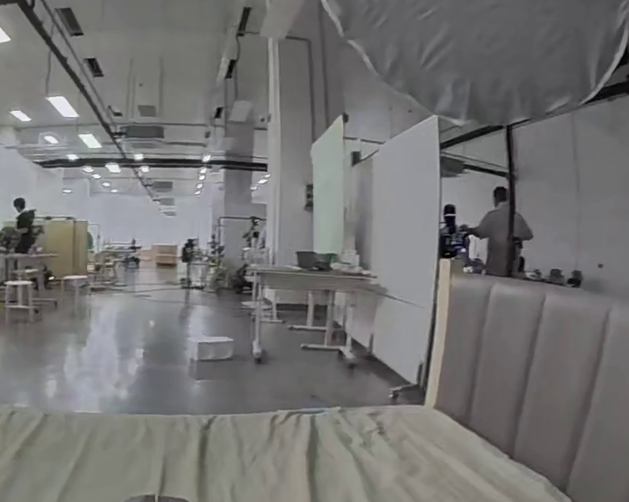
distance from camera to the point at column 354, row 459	0.8 m.
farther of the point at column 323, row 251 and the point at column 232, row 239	The point at column 232, row 239.
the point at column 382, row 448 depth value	0.8 m.
